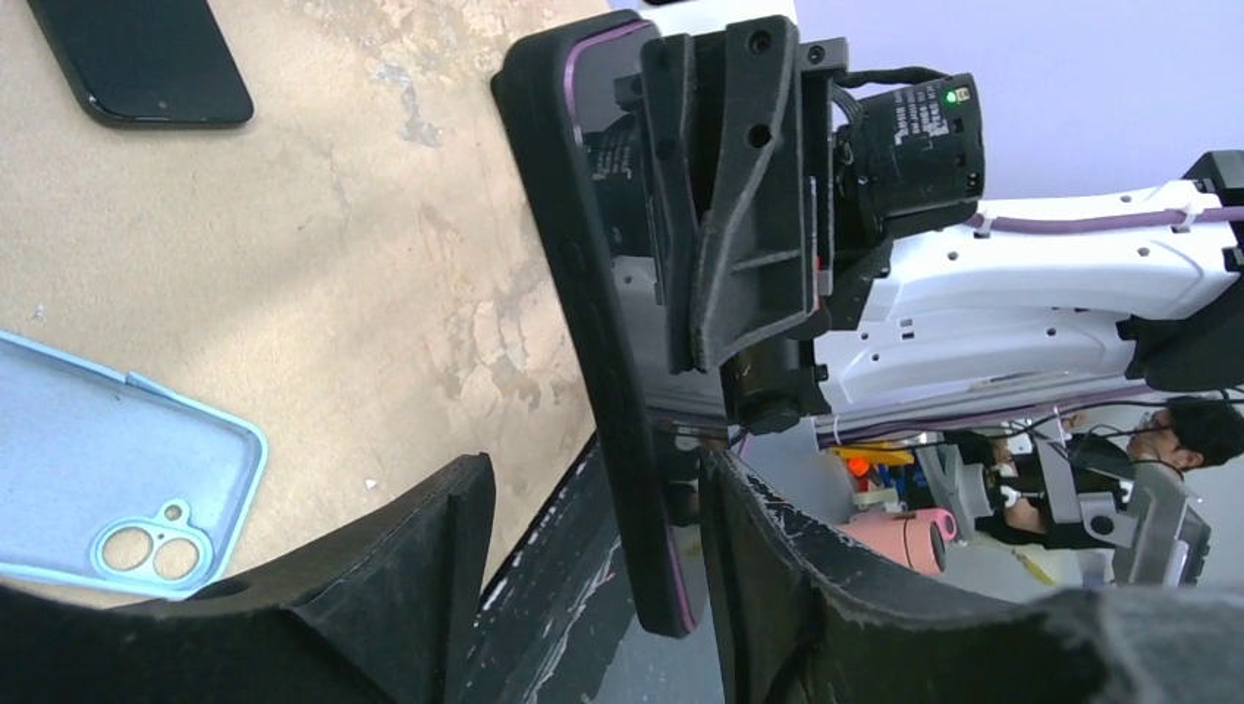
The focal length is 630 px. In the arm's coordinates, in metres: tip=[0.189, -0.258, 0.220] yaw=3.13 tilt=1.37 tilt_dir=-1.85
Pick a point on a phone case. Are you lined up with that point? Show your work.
Phone case: pixel (126, 461)
Spot straight below the gripper: (598, 464)
Offset right in the picture ≈ -0.041 m
Offset up in the picture ≈ 0.025 m
Picture right, in the arm's axes = (cos(yaw), sin(yaw)) = (cos(3.13), sin(3.13)) = (-1.000, 0.012)
Picture up, in the arm's axes = (-sin(yaw), cos(yaw)) = (-0.012, -1.000)
Move = offset right × picture right + offset up × picture up = -0.041 × (-1.000, 0.012) + 0.025 × (-0.012, -1.000) = (0.041, -0.025) m
Goal = tip + move = (0.189, -0.258) + (0.041, -0.025) = (0.230, -0.283) m
Distance to move = √(0.041² + (-0.025)²) = 0.048 m
Lined up (within 0.02 m)? 0.048 ≥ 0.02, so no
